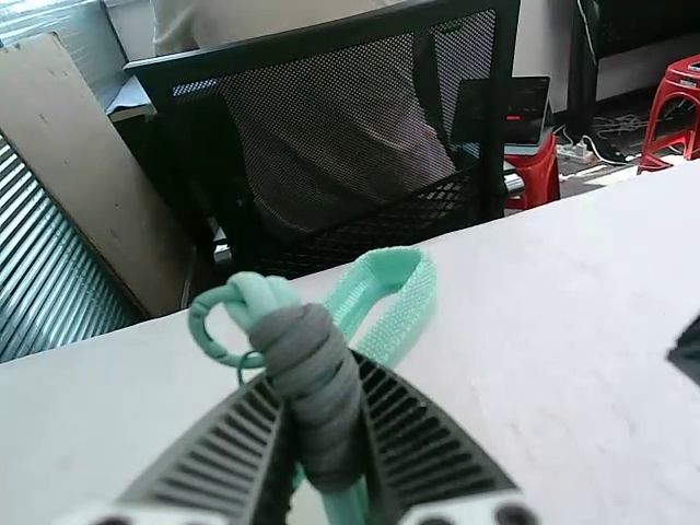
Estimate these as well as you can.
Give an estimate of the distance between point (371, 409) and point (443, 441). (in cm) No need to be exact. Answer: Roughly 2 cm
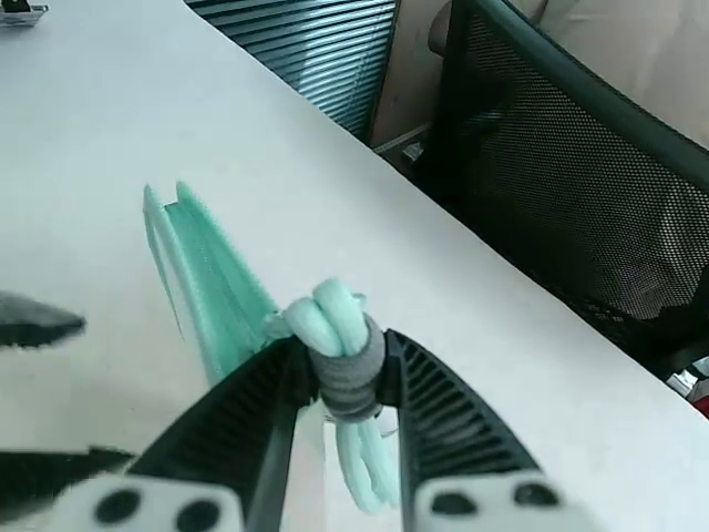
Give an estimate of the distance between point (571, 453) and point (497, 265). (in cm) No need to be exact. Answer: Roughly 18 cm
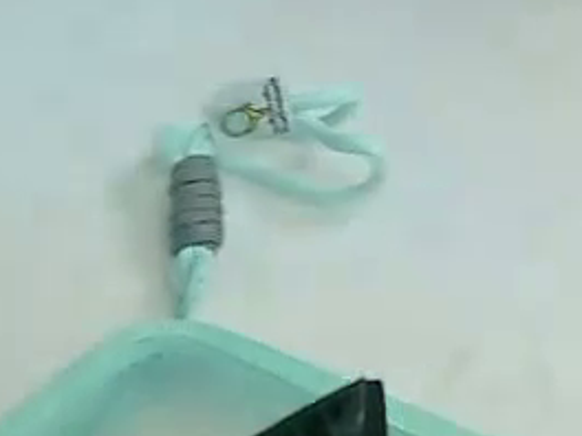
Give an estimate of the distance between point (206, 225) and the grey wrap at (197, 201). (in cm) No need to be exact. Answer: Roughly 1 cm
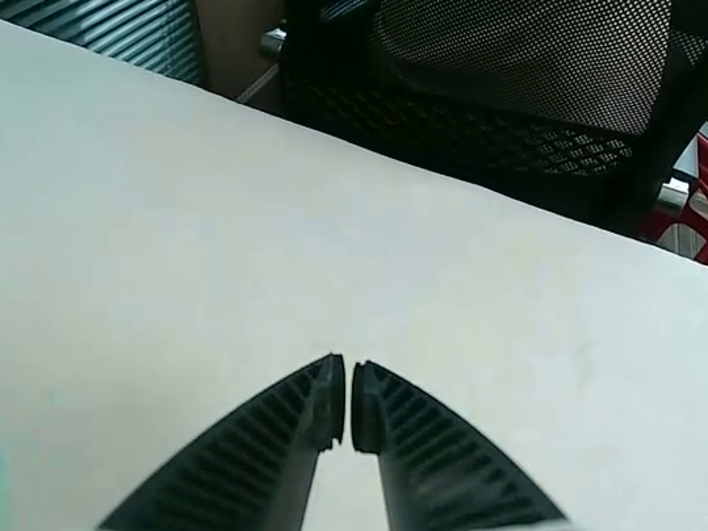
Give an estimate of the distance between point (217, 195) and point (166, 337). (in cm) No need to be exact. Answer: Roughly 11 cm
